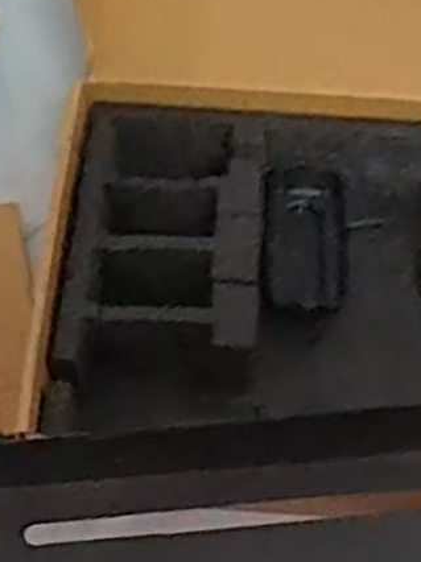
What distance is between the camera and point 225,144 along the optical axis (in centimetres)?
64.2

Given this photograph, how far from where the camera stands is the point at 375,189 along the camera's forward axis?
65.8cm

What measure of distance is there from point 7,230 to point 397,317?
0.880ft

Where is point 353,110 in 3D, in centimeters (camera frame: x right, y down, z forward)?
(9.3, -11.0, 65.1)

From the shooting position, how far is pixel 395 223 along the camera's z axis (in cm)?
65.3

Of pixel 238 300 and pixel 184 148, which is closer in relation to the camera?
pixel 238 300

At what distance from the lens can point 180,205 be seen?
607mm

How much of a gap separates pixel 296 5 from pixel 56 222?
268 mm

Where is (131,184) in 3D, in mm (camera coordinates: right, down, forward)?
(-48, -58, 604)

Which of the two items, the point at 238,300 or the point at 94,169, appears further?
the point at 94,169

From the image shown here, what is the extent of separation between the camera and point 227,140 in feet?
2.104

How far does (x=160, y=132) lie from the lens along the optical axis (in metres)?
0.643

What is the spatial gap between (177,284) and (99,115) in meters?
0.138

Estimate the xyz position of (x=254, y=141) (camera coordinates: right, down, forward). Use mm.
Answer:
(28, -89, 639)

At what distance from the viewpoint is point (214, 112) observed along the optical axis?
2.105ft

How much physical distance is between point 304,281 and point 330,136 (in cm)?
9.9

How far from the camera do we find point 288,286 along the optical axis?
61.5 cm

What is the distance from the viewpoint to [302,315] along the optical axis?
60.5cm

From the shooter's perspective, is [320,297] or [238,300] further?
[320,297]

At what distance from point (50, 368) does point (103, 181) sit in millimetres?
141

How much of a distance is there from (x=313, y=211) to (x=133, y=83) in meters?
0.142
